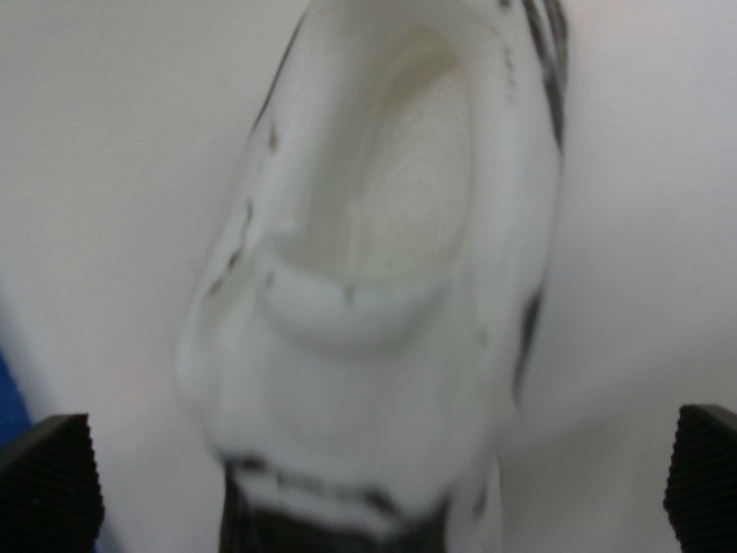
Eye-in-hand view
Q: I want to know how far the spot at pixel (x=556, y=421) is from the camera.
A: 14.5 cm
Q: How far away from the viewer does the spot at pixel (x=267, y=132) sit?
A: 10.6 cm
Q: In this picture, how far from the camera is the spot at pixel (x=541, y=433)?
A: 14.6 cm
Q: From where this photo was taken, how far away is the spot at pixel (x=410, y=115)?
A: 10.9 cm
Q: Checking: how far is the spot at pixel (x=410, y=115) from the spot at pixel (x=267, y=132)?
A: 2.2 cm
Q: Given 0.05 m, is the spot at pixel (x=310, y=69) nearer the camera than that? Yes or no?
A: no
